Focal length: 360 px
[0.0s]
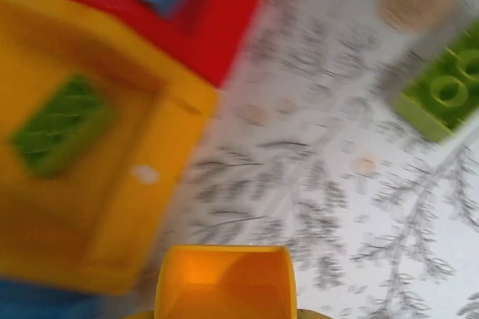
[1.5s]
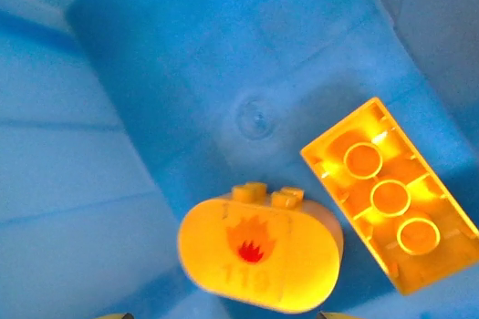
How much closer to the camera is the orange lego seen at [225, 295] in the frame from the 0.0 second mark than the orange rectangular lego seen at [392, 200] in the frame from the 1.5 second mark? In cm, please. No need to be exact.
3 cm
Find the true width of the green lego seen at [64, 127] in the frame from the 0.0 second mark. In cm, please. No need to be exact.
3 cm
